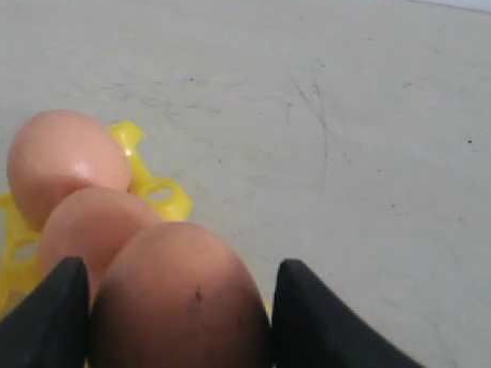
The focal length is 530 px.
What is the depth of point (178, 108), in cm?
28.7
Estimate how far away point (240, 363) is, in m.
0.099
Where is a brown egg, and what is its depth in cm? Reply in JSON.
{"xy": [181, 352], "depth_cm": 9.6}
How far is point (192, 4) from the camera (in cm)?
36.1
